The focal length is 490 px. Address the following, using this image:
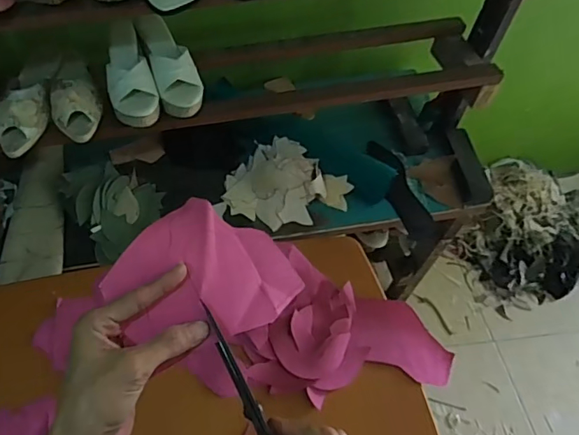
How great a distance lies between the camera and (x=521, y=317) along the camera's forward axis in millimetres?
1670

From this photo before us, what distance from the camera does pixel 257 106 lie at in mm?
1033

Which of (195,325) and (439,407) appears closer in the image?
(195,325)

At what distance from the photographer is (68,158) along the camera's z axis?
1071mm

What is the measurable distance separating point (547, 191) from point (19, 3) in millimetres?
1724

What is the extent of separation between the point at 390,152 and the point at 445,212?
0.623ft

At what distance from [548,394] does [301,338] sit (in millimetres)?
1031

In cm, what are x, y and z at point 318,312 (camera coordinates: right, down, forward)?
(4.4, 15.6, 83.7)

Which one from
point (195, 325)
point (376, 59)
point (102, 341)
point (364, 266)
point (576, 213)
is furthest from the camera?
point (576, 213)

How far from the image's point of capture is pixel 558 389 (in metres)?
1.526

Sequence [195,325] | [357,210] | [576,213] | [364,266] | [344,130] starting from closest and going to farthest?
[195,325] < [364,266] < [357,210] < [344,130] < [576,213]

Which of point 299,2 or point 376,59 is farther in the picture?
point 376,59

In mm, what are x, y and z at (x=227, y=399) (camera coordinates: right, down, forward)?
(-96, 273, 735)

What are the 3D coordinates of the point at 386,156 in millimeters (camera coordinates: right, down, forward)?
(218, -142, 1215)

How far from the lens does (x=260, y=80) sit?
50.66 inches

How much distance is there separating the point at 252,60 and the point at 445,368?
82.0 cm

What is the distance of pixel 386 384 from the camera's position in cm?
81.3

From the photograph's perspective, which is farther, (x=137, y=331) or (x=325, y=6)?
(x=325, y=6)

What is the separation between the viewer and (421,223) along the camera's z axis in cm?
137.0

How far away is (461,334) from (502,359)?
121 mm

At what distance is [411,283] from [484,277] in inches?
14.80

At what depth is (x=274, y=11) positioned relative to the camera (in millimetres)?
1169

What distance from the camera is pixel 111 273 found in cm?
38.1
